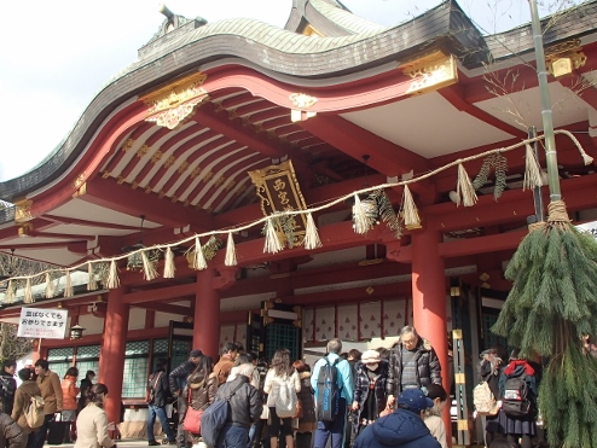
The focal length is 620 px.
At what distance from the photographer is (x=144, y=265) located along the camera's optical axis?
10.2 metres

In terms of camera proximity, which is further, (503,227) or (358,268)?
(358,268)

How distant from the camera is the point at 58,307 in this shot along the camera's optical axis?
1572cm

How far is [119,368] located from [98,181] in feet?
14.5

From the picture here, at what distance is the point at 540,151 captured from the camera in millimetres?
7542

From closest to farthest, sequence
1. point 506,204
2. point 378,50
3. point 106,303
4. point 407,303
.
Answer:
point 378,50 → point 506,204 → point 407,303 → point 106,303

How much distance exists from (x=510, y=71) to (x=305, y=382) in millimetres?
4446

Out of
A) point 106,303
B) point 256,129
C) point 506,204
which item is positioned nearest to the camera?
point 506,204

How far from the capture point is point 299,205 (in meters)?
9.45

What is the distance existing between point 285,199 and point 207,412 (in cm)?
451

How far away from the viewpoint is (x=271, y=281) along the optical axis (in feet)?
40.5

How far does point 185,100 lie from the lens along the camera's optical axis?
818 cm

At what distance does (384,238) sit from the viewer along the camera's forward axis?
8521 millimetres

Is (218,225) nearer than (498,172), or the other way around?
(498,172)

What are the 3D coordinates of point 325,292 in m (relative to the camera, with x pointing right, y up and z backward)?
(0.53, -1.33, -11.89)

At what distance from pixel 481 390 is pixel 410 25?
3963 mm

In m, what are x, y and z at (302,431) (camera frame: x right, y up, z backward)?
(0.06, -2.71, -7.99)

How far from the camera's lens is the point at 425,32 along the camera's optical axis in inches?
237

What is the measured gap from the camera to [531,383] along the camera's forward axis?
6324 mm

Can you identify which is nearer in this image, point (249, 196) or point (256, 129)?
point (256, 129)

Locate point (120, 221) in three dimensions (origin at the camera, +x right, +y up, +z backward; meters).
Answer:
(-3.39, 0.04, -11.77)

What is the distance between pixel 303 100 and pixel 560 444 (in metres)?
4.89

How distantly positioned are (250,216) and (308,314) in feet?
8.86
